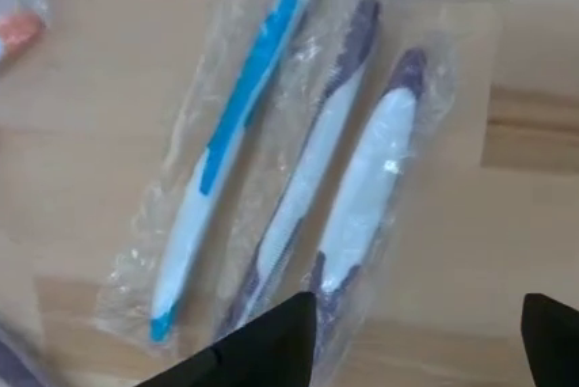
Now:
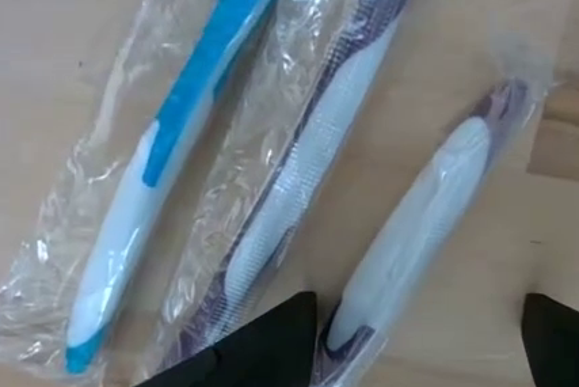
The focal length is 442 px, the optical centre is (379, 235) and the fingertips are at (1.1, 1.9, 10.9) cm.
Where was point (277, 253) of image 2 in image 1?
[292, 239]
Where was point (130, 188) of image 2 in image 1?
[191, 197]
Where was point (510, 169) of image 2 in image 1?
[465, 164]
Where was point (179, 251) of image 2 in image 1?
[226, 246]
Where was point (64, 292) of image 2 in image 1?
[149, 279]
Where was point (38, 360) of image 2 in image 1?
[133, 331]
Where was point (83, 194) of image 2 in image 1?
[160, 205]
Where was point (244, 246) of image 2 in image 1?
[270, 235]
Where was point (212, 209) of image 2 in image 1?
[247, 213]
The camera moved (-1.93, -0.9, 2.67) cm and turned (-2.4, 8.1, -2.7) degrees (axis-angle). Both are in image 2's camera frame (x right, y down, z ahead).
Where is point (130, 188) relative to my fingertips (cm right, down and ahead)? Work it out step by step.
In image 1: (191, 197)
Lens distortion: small
Without the rotation = (191, 197) rotated by (2.4, -8.1, 2.7) degrees = (113, 164)
Shift in y = 164 - 188 = -24 px
Pixels from centre = 164 - 235 = -71 px
Depth = (focal length * move down - pixels from centre * move ahead) / shift = (442 * (-0.9) - (-71) * 2.67) / (-24) = (-397.8 - (-189.57)) / (-24) = -208.23 / (-24) = 8.7 cm
Right of the camera = (x - centre x) * depth / focal length = (130 - 379) * 8.7 / 442 = -4.9 cm
Down from the camera = (y - centre y) * depth / focal length = (188 - 235) * 8.7 / 442 = -0.9 cm
Offset = (right, down, depth) - fingertips = (-4.9, -0.9, 8.7) - (1.1, 1.9, 10.9) = (-6.0, -2.8, -2.2) cm
Is that point where the fingertips would close? no
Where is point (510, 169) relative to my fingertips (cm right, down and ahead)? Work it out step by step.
In image 1: (465, 164)
Lens distortion: small
Without the rotation = (465, 164) rotated by (2.4, -8.1, 2.7) degrees = (406, 149)
Shift in x = 406 - 510 = -104 px
Pixels from centre = 406 - 379 = 27 px
Depth = (focal length * move right - pixels from centre * move ahead) / shift = (442 * (-1.93) - 27 * 2.67) / (-104) = (-853.06 - 72.09) / (-104) = -925.15 / (-104) = 8.9 cm
Right of the camera = (x - centre x) * depth / focal length = (510 - 379) * 8.9 / 442 = 2.6 cm
Down from the camera = (y - centre y) * depth / focal length = (169 - 235) * 8.9 / 442 = -1.3 cm
Offset = (right, down, depth) - fingertips = (2.6, -1.3, 8.9) - (1.1, 1.9, 10.9) = (1.5, -3.2, -2.0) cm
Is that point where the fingertips would close? no
